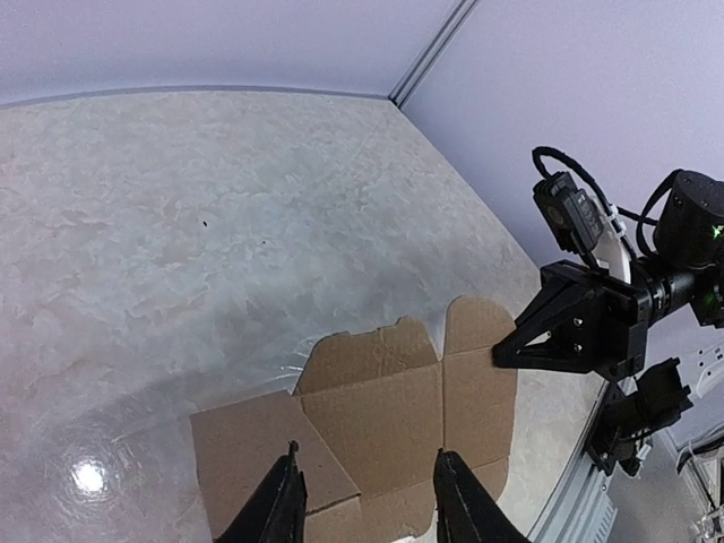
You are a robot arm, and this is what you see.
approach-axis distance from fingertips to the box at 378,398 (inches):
4.8
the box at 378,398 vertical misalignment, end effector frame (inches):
3.6 down
